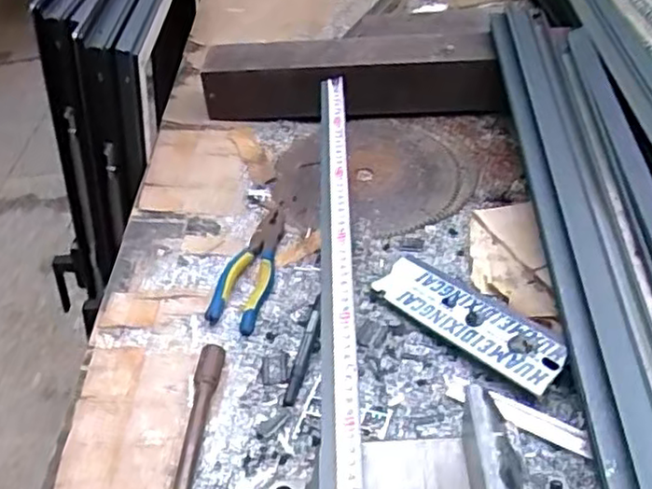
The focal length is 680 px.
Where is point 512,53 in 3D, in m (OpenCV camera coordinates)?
(0.250, -0.256, 0.917)

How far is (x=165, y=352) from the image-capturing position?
677 millimetres

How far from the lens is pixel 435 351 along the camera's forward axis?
0.66 metres

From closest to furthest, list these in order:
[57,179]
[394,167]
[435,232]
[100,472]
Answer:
[100,472] < [435,232] < [394,167] < [57,179]

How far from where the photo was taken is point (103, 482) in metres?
0.57

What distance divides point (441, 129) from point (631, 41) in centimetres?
26.3

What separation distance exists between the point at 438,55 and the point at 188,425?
0.59 m

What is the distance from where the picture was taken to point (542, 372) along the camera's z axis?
0.60m

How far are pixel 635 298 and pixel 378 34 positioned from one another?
0.53 meters

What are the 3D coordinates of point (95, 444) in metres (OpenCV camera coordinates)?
(-0.205, 0.178, 0.600)

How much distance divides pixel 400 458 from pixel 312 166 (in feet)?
1.61

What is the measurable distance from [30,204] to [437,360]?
68.17 inches

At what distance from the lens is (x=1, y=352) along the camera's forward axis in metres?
1.63

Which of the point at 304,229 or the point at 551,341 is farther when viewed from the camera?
the point at 304,229

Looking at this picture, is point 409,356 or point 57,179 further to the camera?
point 57,179

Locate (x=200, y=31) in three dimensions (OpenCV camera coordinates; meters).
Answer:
(-0.237, -0.400, 1.272)

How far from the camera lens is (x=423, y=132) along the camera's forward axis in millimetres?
946

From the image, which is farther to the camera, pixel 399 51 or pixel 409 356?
pixel 399 51

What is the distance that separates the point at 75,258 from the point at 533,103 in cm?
76.9

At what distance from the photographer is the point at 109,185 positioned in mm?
913

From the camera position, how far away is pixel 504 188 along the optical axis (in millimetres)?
854

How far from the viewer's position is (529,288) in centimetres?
70.7

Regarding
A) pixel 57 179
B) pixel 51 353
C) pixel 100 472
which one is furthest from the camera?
pixel 57 179
